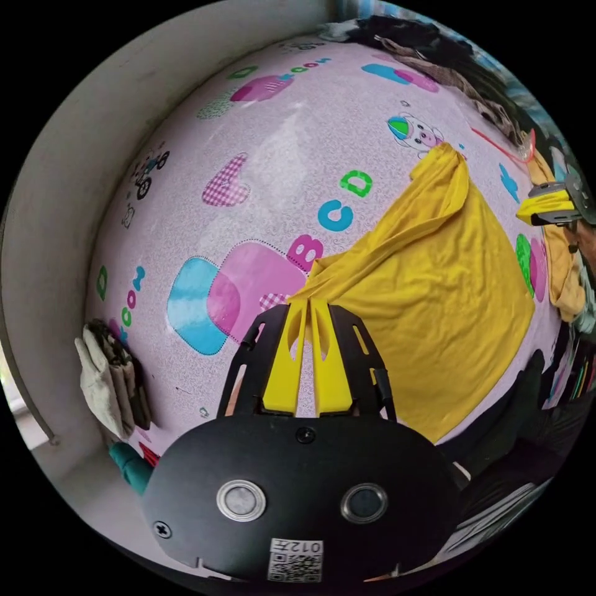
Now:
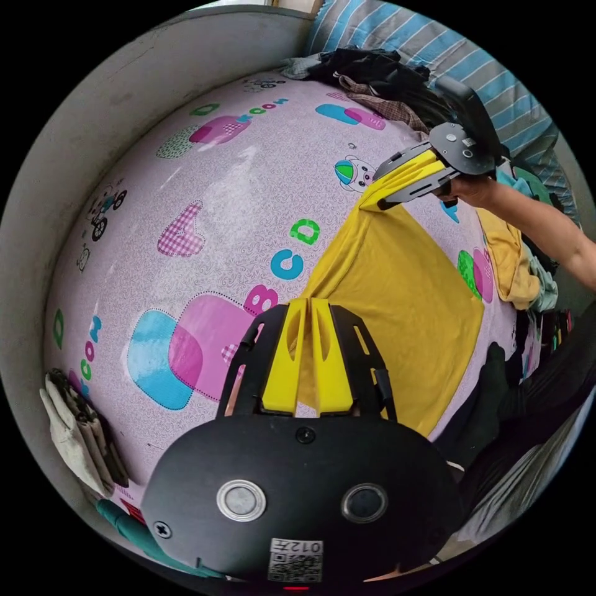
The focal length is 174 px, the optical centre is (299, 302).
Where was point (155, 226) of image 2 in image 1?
[200, 179]
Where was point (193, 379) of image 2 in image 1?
[229, 325]
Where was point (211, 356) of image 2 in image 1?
[249, 304]
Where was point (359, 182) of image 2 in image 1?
[415, 139]
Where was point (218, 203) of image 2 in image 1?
[264, 154]
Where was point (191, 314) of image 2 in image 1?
[233, 261]
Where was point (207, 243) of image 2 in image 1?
[252, 192]
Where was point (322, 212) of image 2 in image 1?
[375, 165]
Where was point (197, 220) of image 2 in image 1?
[242, 171]
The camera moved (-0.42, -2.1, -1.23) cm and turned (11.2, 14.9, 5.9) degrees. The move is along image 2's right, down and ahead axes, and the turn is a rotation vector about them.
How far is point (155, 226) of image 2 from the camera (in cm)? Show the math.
Match in image 1: (200, 179)
Lens distortion: too large to triangulate
Depth by eye ≈ 25.7 cm
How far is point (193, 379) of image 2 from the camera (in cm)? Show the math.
Match in image 1: (229, 325)
Lens distortion: too large to triangulate
Depth by eye ≈ 24.1 cm
